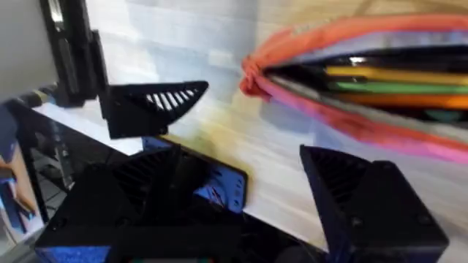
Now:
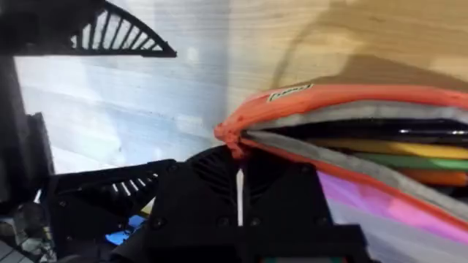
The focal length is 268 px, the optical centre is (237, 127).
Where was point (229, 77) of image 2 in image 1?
[260, 12]
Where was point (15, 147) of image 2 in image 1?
[84, 49]
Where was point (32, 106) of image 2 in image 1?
hidden
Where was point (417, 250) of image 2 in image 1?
[422, 178]
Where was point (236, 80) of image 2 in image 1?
[266, 15]
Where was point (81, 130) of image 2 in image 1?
[124, 66]
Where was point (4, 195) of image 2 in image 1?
[76, 86]
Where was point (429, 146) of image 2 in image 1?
[441, 72]
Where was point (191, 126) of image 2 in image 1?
[221, 61]
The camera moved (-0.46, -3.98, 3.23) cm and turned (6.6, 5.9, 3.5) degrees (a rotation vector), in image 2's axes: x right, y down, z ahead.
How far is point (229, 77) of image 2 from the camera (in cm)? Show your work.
Same point in image 1: (260, 12)
Lens distortion: small
Corrected for the turn = (260, 12) rotated by (-6.6, -5.9, -3.5) degrees = (226, 47)
Disparity in y = 47 − 77 = -30 px
Pixels from centre = 47 − 127 = -80 px
Depth = (focal length × move down − pixels from centre × move ahead) / disparity = (268 × (-3.98) − (-80) × 3.23) / (-30) = (-1066.64 − (-258.4)) / (-30) = -808.24 / (-30) = 26.9 cm
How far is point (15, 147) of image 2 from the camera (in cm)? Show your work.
Same point in image 1: (84, 49)
Lens distortion: small
Corrected for the turn = (84, 49) rotated by (-6.6, -5.9, -3.5) degrees = (46, 88)
Disparity in y = 88 − 147 = -59 px
Pixels from centre = 88 − 127 = -39 px
Depth = (focal length × move down − pixels from centre × move ahead) / disparity = (268 × (-3.98) − (-39) × 3.23) / (-59) = (-1066.64 − (-125.97)) / (-59) = -940.67 / (-59) = 15.9 cm
